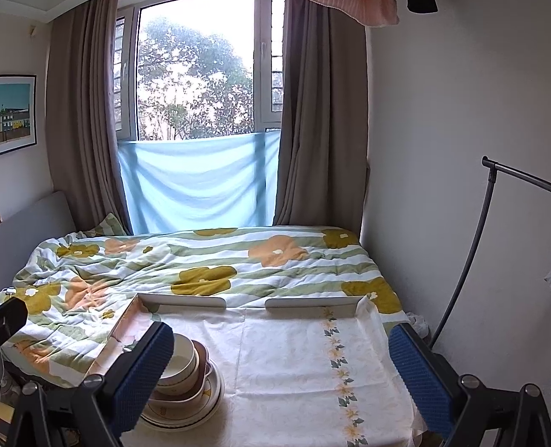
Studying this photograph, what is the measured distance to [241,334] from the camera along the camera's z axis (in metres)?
0.566

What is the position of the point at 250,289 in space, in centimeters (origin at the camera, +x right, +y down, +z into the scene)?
(-9.9, 26.4, 101.5)

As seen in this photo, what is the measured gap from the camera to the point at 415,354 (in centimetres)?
8.3

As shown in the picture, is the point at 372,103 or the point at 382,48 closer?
the point at 382,48

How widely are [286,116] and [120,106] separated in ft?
3.903

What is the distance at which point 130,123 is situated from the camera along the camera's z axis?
5.104 feet

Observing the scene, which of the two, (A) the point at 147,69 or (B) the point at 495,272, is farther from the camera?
(A) the point at 147,69

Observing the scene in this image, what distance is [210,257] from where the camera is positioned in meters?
1.284

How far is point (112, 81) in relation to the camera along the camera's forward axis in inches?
52.56

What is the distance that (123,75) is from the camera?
141.6 cm

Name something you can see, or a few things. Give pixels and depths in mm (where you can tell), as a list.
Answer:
- bowl (182, 359)
- table (300, 366): 478 mm
- black clothes rack (482, 224): 457 mm

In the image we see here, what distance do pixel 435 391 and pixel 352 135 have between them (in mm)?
1612

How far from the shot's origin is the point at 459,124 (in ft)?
2.253

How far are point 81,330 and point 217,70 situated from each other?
5.566 feet

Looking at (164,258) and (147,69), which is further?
(147,69)

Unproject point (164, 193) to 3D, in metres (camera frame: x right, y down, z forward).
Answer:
(-0.783, -0.223, 1.738)

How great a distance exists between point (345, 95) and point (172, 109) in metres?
1.144

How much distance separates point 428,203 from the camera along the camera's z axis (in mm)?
933
